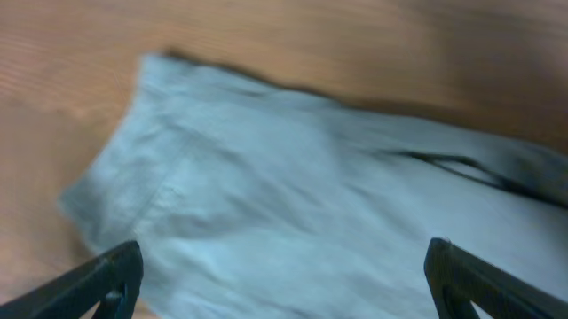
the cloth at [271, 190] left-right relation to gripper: Left.
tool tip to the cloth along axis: 19.2 centimeters.
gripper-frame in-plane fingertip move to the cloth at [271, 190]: 1.2 centimeters left, 8.6 centimeters down.
